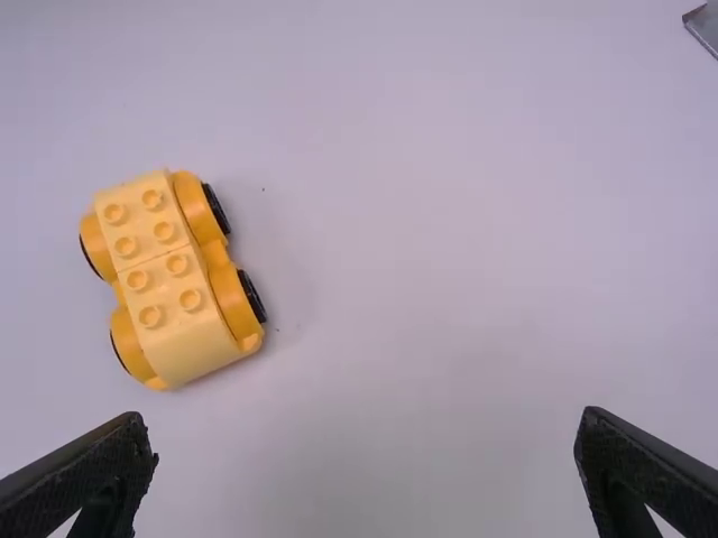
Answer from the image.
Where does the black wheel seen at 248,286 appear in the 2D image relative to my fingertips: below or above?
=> Above.
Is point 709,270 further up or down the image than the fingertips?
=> Up.
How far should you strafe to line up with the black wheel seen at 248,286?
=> Left by 4.9 cm.
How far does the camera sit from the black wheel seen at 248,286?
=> 18.7 cm.
